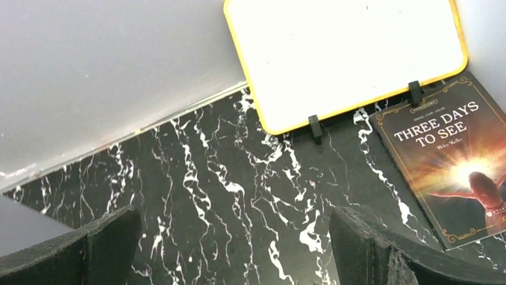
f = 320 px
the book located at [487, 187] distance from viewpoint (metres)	0.392
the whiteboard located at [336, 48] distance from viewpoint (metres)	0.458
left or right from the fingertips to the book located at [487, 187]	right
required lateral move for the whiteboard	right
